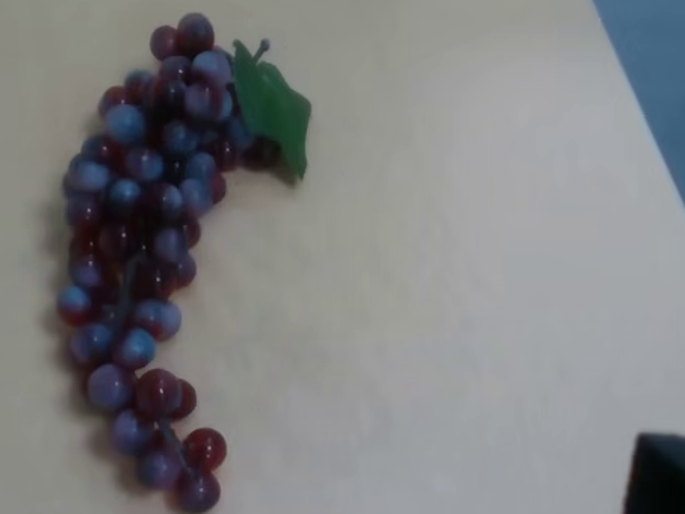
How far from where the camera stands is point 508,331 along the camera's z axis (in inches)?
17.20

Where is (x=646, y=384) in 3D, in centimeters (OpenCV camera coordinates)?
(13.9, 5.9, 42.8)

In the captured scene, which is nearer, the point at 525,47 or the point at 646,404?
the point at 646,404

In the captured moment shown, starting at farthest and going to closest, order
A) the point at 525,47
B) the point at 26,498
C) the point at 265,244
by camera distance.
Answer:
the point at 525,47 > the point at 265,244 > the point at 26,498

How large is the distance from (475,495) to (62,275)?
21.1 centimetres

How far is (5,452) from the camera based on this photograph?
37.6 cm

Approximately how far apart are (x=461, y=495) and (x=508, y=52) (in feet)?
0.91

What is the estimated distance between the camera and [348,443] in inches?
15.54

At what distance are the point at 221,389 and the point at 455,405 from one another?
0.10 m

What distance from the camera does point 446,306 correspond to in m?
0.44

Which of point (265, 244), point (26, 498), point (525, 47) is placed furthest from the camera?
point (525, 47)

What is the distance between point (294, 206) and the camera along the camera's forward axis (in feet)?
1.54

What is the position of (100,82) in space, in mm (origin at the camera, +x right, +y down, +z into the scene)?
(-130, -94, 504)

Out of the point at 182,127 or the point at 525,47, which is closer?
the point at 182,127

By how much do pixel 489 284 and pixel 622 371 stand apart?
73mm

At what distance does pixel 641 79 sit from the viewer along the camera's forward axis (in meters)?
0.84

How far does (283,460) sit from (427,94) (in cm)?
23.5

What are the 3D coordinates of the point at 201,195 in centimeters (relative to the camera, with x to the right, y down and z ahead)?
(-6.4, -2.8, 42.1)

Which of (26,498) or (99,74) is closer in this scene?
(26,498)

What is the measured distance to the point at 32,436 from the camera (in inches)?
15.03

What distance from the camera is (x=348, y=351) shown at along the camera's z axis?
0.42 metres

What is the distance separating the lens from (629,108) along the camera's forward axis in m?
0.53

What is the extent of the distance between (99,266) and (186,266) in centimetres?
3.9
